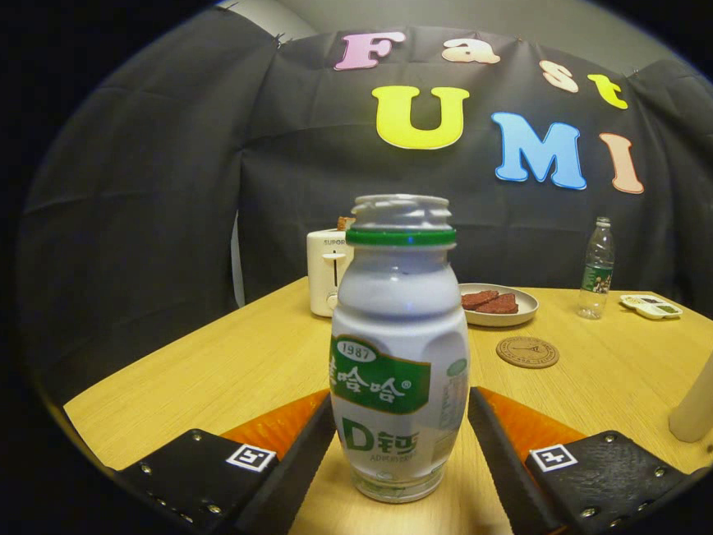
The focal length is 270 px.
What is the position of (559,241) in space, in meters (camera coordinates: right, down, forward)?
(0.615, -0.109, 0.654)

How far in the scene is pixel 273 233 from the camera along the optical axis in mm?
829

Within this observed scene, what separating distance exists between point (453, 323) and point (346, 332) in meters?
0.034

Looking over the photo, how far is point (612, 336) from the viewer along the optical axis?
0.842 ft

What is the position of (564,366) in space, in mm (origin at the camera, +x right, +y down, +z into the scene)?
(227, 125, 214)

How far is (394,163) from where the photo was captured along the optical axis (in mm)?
732

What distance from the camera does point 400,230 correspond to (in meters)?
0.078

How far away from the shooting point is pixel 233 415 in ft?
0.605

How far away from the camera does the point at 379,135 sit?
2.383 feet

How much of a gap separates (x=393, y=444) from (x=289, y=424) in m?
0.048

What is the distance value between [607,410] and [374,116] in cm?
92.2

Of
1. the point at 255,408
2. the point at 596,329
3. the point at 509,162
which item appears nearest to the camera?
the point at 255,408

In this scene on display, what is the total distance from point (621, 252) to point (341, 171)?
39.51 inches

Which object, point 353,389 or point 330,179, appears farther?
point 330,179

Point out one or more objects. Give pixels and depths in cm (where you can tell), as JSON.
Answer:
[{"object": "white boxy toaster", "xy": [325, 272], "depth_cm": 40.9}, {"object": "table", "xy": [205, 383], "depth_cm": 22.8}, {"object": "coaster", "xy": [527, 351], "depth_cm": 26.2}, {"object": "slim clear water bottle", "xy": [598, 268]}, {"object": "shallow pale plate", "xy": [526, 308]}, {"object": "small flat white tray", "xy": [651, 306]}]

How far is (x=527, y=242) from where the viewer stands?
2.233 feet

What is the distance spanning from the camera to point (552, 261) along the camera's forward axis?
667 mm

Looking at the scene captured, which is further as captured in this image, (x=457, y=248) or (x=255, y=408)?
(x=457, y=248)
